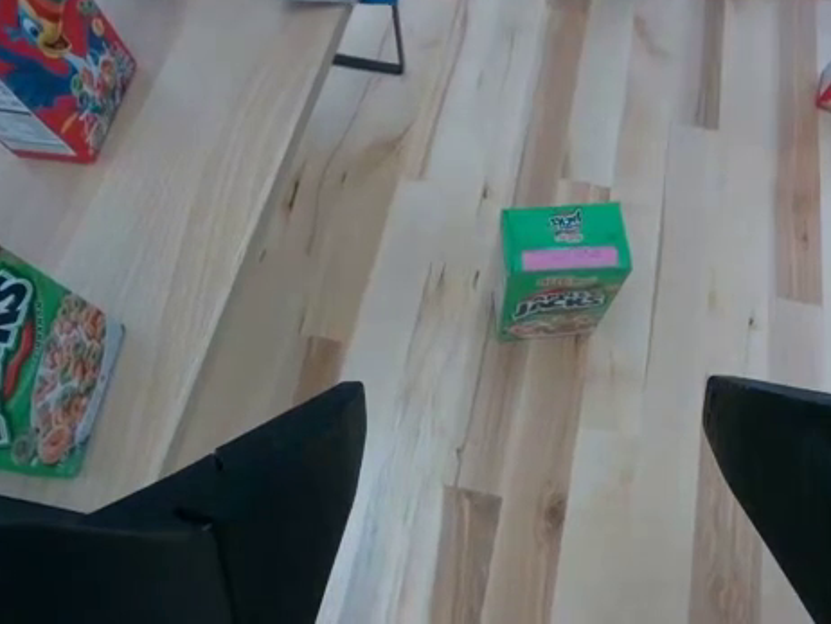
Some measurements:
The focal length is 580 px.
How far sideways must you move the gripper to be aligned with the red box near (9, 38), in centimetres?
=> left: 21.5
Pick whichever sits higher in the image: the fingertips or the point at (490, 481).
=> The fingertips
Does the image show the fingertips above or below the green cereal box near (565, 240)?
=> Below
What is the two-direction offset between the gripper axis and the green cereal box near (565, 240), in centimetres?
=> right: 3.8, then down: 2.3
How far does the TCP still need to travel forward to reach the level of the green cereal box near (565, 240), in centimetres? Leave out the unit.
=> 22.8
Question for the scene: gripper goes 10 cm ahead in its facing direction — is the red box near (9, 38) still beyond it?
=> Yep
